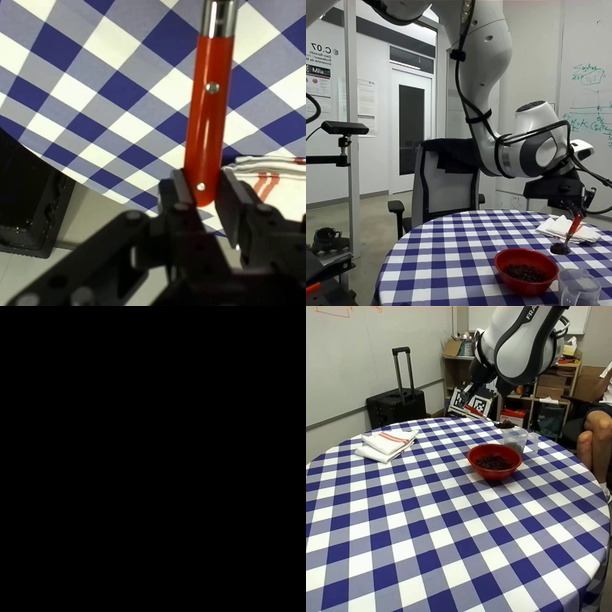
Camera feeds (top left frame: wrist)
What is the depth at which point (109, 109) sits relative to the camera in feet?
1.250

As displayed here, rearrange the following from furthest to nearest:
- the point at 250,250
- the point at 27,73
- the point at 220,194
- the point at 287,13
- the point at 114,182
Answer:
the point at 114,182 > the point at 27,73 > the point at 287,13 > the point at 220,194 > the point at 250,250

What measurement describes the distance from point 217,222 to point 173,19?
0.618ft

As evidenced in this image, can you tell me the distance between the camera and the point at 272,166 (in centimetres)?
39.0

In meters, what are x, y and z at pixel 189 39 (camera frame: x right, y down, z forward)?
(0.032, -0.099, 0.293)

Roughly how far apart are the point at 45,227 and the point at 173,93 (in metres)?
0.975

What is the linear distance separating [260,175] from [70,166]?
0.268 meters

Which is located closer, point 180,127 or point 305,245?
point 305,245

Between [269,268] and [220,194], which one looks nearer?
[269,268]

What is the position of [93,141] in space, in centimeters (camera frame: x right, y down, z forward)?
(-7.9, -1.5, 43.5)

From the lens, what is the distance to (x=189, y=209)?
127 millimetres

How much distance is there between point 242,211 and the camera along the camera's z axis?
131mm

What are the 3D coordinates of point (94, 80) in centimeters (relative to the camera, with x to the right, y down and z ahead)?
(-6.2, -7.7, 35.0)

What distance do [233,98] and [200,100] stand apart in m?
0.198

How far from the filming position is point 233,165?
399 mm

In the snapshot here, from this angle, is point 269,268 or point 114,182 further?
point 114,182

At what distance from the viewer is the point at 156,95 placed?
352mm

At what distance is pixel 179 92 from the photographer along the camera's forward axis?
1.125ft

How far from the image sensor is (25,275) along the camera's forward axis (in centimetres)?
122.9

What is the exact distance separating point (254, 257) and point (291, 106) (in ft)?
0.821

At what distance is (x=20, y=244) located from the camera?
1.148 meters

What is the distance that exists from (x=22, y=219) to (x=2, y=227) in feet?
0.225

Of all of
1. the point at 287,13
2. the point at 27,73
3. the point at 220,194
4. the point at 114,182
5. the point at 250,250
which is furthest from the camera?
the point at 114,182
